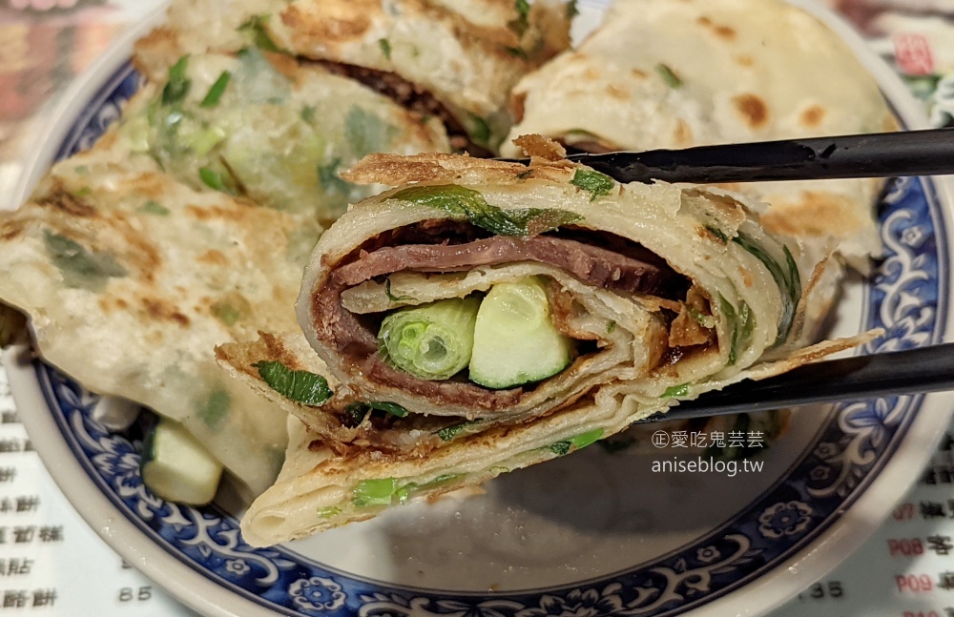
The real-world distance between the sliced beef at x=452, y=261 and the cucumber slice at x=517, y=337 is approximately 0.6 inches.
The span of the cucumber slice at x=517, y=337 from edge to edge is 0.6 inches.
In the real world, the longest dimension of the green onion piece at x=485, y=211 is about 1.1 inches.
